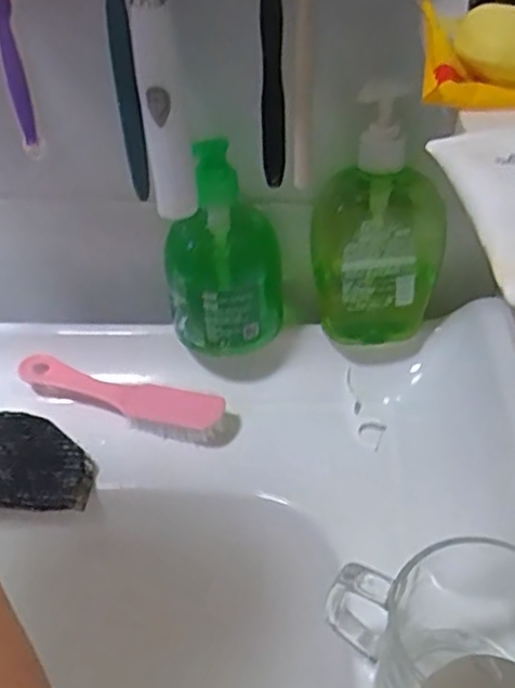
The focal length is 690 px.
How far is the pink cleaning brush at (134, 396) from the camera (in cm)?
51.8
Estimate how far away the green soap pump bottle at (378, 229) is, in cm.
49.6
